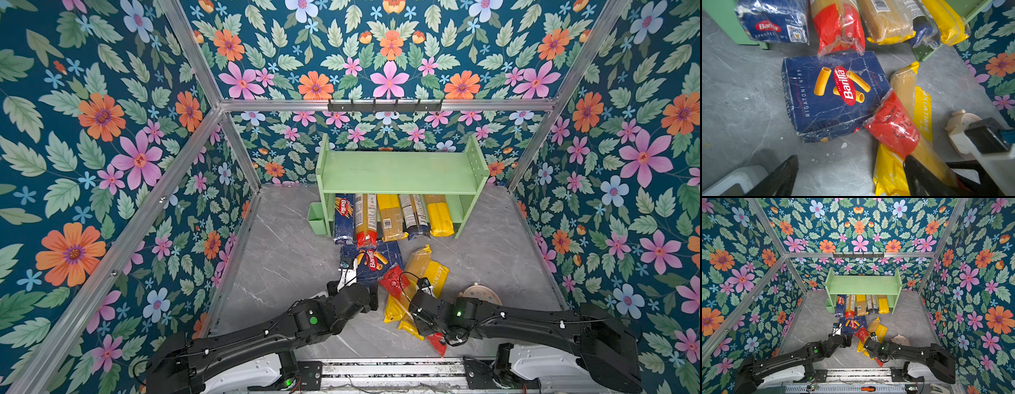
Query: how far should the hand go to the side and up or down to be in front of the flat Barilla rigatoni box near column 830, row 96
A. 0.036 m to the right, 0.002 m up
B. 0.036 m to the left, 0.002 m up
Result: B
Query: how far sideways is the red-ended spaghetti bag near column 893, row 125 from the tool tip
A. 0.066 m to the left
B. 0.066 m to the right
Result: B
